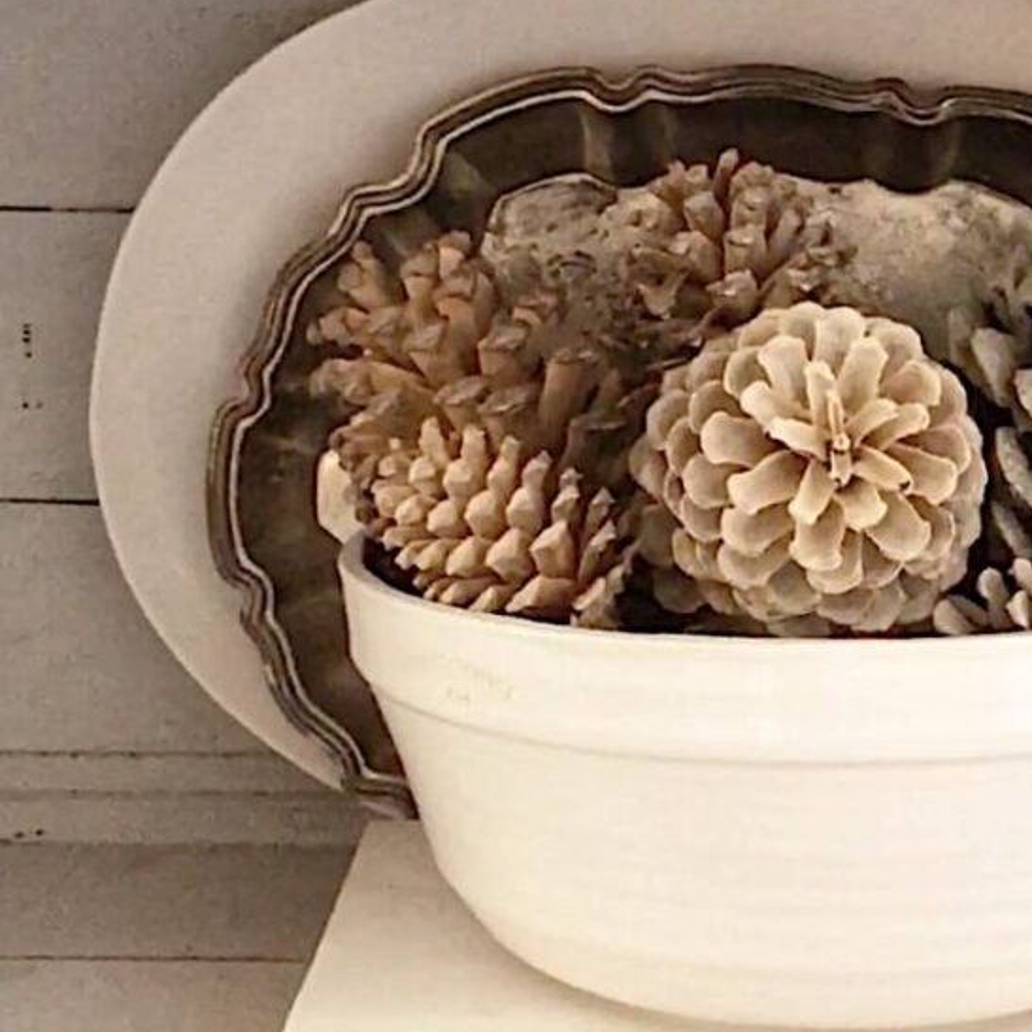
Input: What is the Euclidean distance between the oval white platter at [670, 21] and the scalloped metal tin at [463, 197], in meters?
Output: Close to 0.083 m.
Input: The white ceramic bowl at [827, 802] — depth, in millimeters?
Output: Depth: 857 mm.
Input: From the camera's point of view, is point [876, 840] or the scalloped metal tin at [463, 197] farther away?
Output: It would be the scalloped metal tin at [463, 197].
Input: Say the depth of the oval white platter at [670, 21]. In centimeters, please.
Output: The oval white platter at [670, 21] sits about 107.3 cm away.
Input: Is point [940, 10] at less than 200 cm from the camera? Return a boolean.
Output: true
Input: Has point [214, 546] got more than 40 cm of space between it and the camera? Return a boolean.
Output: true
